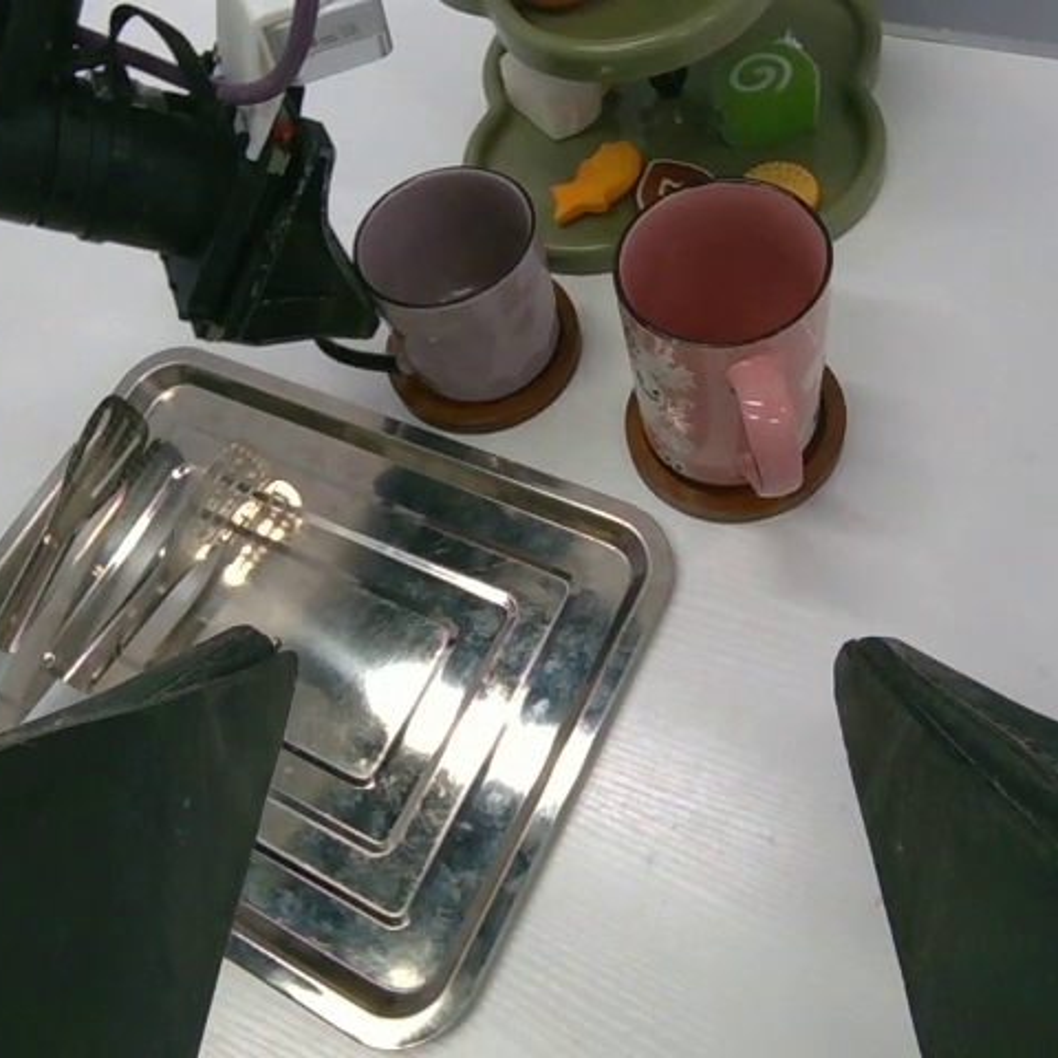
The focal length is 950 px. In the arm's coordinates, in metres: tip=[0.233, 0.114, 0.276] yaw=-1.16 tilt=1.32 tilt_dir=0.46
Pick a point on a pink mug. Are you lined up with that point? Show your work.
Pink mug: at (724, 254)
Where the gripper would land if it went straight down: (689, 852)
Offset right in the picture ≈ 0.033 m
Offset up in the picture ≈ 0.220 m
Picture right, in the arm's axes = (cos(yaw), sin(yaw)) = (cos(-1.16), sin(-1.16)) = (0.399, -0.917)
Picture up, in the arm's axes = (-sin(yaw), cos(yaw)) = (0.917, 0.399)
Move = offset right * picture right + offset up * picture up = 0.033 * (0.399, -0.917) + 0.220 * (0.917, 0.399) = (0.215, 0.058) m
Goal = tip + move = (0.233, 0.114) + (0.215, 0.058) = (0.448, 0.172) m
Distance to move = sqrt(0.215^2 + 0.058^2) = 0.223 m
Lined up (within 0.02 m)? 0.223 >= 0.02, so no
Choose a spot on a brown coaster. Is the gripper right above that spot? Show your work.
Brown coaster: at (710, 501)
Where the gripper would land if it went straight down: (689, 852)
Offset right in the picture ≈ 0.018 m
Offset up in the picture ≈ 0.158 m
Picture right, in the arm's axes = (cos(yaw), sin(yaw)) = (cos(-1.16), sin(-1.16)) = (0.399, -0.917)
Picture up, in the arm's axes = (-sin(yaw), cos(yaw)) = (0.917, 0.399)
Move = offset right * picture right + offset up * picture up = 0.018 * (0.399, -0.917) + 0.158 * (0.917, 0.399) = (0.152, 0.047) m
Goal = tip + move = (0.233, 0.114) + (0.152, 0.047) = (0.385, 0.161) m
Distance to move = sqrt(0.152^2 + 0.047^2) = 0.159 m
Lined up (within 0.02 m)? 0.159 >= 0.02, so no
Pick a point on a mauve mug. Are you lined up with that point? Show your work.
Mauve mug: at (450, 254)
Where the gripper would land if it went straight down: (689, 852)
Offset right in the picture ≈ -0.096 m
Offset up in the picture ≈ 0.268 m
Picture right, in the arm's axes = (cos(yaw), sin(yaw)) = (cos(-1.16), sin(-1.16)) = (0.399, -0.917)
Picture up, in the arm's axes = (-sin(yaw), cos(yaw)) = (0.917, 0.399)
Move = offset right * picture right + offset up * picture up = -0.096 * (0.399, -0.917) + 0.268 * (0.917, 0.399) = (0.207, 0.195) m
Goal = tip + move = (0.233, 0.114) + (0.207, 0.195) = (0.440, 0.309) m
Distance to move = sqrt(0.207^2 + 0.195^2) = 0.284 m
Lined up (within 0.02 m)? 0.284 >= 0.02, so no
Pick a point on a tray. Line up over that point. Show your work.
Tray: at (457, 583)
Where the gripper would land if it went straight down: (689, 852)
Offset right in the picture ≈ -0.107 m
Offset up in the picture ≈ 0.127 m
Picture right, in the arm's axes = (cos(yaw), sin(yaw)) = (cos(-1.16), sin(-1.16)) = (0.399, -0.917)
Picture up, in the arm's axes = (-sin(yaw), cos(yaw)) = (0.917, 0.399)
Move = offset right * picture right + offset up * picture up = -0.107 * (0.399, -0.917) + 0.127 * (0.917, 0.399) = (0.074, 0.149) m
Goal = tip + move = (0.233, 0.114) + (0.074, 0.149) = (0.307, 0.263) m
Distance to move = sqrt(0.074^2 + 0.149^2) = 0.166 m
Lined up before the move (within 0.02 m)? 0.166 >= 0.02, so no
